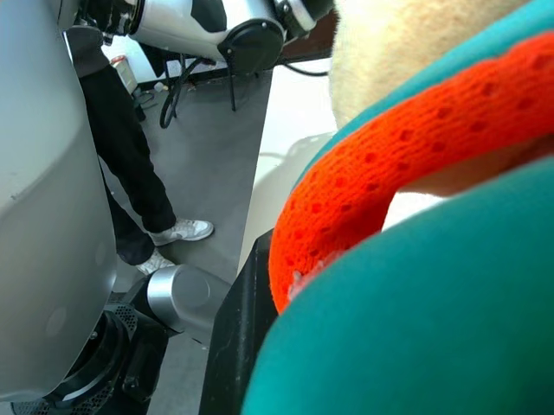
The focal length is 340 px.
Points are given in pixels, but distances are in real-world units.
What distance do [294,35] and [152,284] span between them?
0.313 meters

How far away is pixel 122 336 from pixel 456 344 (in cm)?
31.7

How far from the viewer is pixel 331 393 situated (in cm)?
5.1

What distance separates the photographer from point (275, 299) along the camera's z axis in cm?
6.6

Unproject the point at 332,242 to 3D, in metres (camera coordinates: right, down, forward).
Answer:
(0.011, 0.006, 0.063)

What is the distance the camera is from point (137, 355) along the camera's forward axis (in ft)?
1.022

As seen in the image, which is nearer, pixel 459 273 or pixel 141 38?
pixel 459 273

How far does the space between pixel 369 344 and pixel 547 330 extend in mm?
25

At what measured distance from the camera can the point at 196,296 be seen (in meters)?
0.419

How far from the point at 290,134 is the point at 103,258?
0.316 meters

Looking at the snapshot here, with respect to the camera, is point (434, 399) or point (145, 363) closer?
point (434, 399)

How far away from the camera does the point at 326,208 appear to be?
6.0 cm

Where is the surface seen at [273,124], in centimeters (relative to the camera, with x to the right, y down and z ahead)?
(0.3, -12.5, 51.9)

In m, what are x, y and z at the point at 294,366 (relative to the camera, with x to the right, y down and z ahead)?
(0.004, 0.025, 0.054)

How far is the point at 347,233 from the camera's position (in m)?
0.062

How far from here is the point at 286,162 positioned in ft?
1.488

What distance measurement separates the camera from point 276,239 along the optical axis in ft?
0.212

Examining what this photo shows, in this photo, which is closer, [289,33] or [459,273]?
[459,273]

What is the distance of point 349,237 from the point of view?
0.063m

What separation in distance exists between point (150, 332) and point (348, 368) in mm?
334

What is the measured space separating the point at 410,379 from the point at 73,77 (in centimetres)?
25.9
